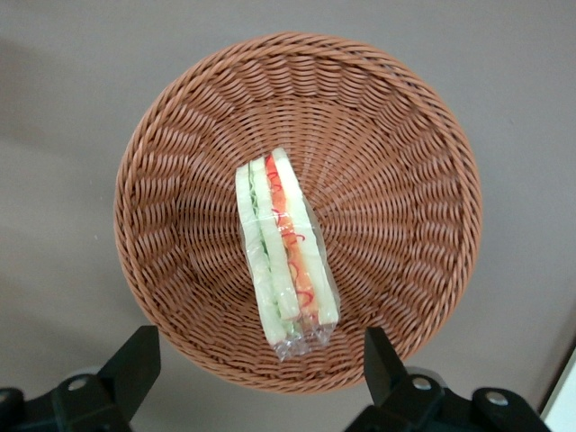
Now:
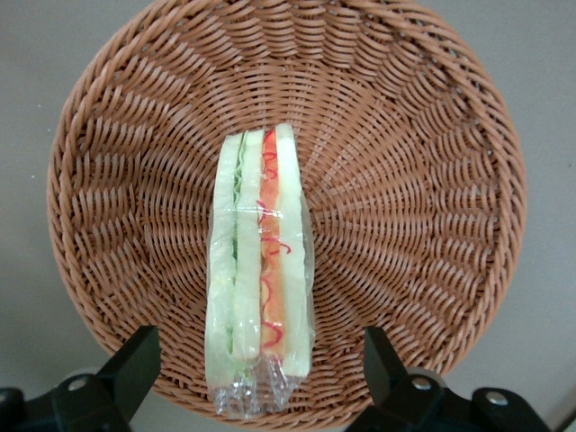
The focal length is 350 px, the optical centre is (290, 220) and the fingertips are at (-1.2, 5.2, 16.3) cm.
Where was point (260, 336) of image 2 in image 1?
[298, 300]
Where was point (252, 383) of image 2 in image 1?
[300, 333]
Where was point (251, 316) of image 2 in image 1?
[288, 286]
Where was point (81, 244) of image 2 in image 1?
[148, 276]
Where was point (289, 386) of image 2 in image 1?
[326, 331]
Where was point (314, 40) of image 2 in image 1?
[284, 82]
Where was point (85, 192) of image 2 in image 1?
[142, 236]
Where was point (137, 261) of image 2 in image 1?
[190, 282]
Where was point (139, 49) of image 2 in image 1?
[161, 123]
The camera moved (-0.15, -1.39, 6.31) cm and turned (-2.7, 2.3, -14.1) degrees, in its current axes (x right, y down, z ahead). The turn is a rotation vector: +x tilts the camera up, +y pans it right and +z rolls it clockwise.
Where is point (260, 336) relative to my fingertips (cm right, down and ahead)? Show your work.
Same point in image 1: (298, 300)
Lens distortion: small
Corrected for the turn = (298, 300) rotated by (2.7, -2.3, 14.1) degrees = (267, 281)
Parallax in y = 281 - 336 = -55 px
Pixels from centre = 281 - 220 = 61 px
Depth = (focal length * move down - pixels from centre * move ahead) / parallax = (350 * (-1.39) - 61 * 6.31) / (-55) = (-486.5 - 384.91) / (-55) = -871.41 / (-55) = 15.8 cm
Right of the camera = (x - centre x) * depth / focal length = (260 - 290) * 15.8 / 350 = -1.4 cm
Down from the camera = (y - centre y) * depth / focal length = (336 - 220) * 15.8 / 350 = 5.2 cm
From the fingertips = (right, down, depth) - fingertips = (-1.4, 5.2, 15.8) - (-1.2, 5.2, 16.3) = (-0.2, 0.0, -0.5) cm
Between the fingers? yes
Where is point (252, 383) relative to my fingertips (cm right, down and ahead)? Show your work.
Same point in image 1: (300, 333)
Lens distortion: small
Corrected for the turn = (300, 333) rotated by (2.7, -2.3, 14.1) degrees = (261, 313)
Parallax in y = 313 - 383 = -70 px
Pixels from centre = 313 - 220 = 93 px
Depth = (focal length * move down - pixels from centre * move ahead) / parallax = (350 * (-1.39) - 93 * 6.31) / (-70) = (-486.5 - 586.83) / (-70) = -1073.33 / (-70) = 15.3 cm
Right of the camera = (x - centre x) * depth / focal length = (252 - 290) * 15.3 / 350 = -1.7 cm
Down from the camera = (y - centre y) * depth / focal length = (383 - 220) * 15.3 / 350 = 7.1 cm
From the fingertips = (right, down, depth) - fingertips = (-1.7, 7.1, 15.3) - (-1.2, 5.2, 16.3) = (-0.5, 1.9, -1.0) cm
Between the fingers? maybe
